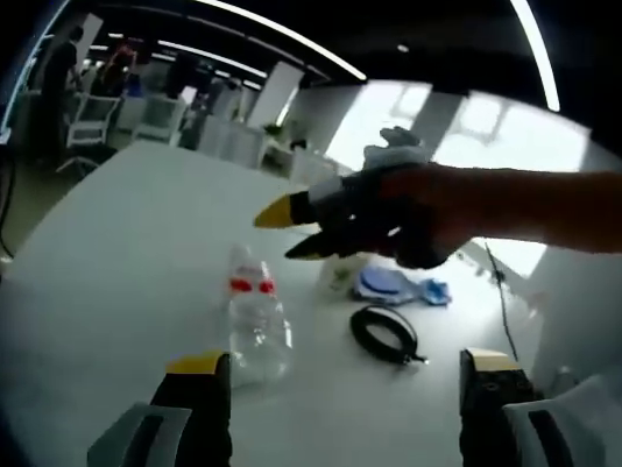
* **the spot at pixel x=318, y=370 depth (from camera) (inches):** 9.1
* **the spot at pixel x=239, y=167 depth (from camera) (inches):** 38.3
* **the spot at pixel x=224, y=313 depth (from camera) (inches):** 10.0
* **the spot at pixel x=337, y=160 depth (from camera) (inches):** 173.0
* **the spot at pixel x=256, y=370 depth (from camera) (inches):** 7.2
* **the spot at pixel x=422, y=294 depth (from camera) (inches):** 20.3
